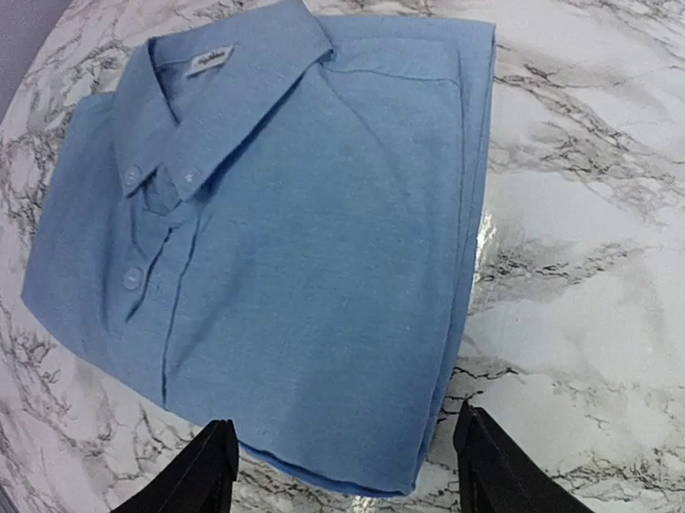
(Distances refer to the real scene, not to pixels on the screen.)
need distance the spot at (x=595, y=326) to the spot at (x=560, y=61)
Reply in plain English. approx 141 mm
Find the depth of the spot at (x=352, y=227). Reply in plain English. 152 mm.
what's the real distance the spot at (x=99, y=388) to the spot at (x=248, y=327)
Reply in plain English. ~150 mm
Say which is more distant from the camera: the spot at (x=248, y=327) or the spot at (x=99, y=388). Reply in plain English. The farther one is the spot at (x=99, y=388).
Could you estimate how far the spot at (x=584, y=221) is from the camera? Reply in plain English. Close to 142 mm.
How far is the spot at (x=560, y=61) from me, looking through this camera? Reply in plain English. 158 mm from the camera.
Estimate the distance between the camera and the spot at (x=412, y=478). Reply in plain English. Roughly 124 mm from the viewpoint.
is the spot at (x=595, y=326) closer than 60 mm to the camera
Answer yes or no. no
